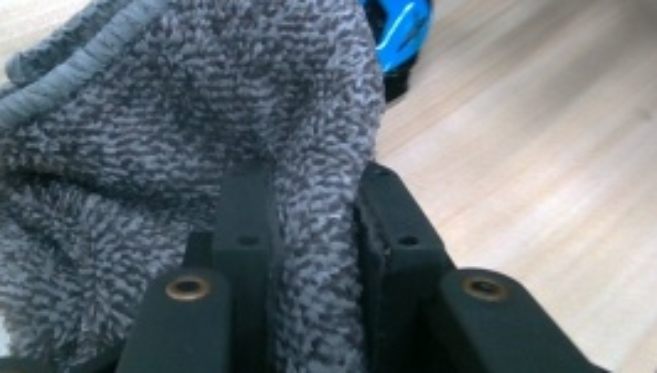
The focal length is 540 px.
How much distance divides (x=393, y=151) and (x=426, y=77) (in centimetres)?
3.3

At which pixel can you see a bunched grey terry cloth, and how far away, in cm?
[188,134], 9.3 cm

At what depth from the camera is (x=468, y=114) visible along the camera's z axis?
0.596ft

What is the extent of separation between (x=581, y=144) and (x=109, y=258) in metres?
0.16

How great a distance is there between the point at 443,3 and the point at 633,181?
8.8 cm

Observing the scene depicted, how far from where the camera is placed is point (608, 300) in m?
0.17

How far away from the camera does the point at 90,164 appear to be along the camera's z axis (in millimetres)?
92

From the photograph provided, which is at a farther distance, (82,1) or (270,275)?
(82,1)

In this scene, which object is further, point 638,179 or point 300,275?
point 638,179

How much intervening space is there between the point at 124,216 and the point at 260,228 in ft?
0.12

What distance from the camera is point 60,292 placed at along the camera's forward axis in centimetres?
9.1

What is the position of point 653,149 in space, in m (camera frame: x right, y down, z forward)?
(0.112, -0.013, 0.203)

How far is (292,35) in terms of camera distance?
0.290 feet

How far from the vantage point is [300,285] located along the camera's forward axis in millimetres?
75

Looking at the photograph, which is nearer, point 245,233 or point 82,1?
point 245,233

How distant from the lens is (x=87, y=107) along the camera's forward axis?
0.09 metres

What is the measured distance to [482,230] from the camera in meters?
0.16

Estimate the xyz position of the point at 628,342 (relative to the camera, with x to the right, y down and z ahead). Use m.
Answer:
(0.084, 0.044, 0.165)
